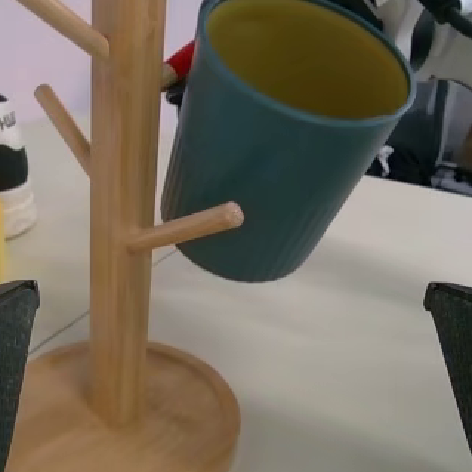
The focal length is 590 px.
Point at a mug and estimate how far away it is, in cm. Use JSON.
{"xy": [262, 138], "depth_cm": 21.1}
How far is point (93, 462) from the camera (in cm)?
27.6
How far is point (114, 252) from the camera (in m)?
0.252
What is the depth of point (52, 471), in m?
0.269
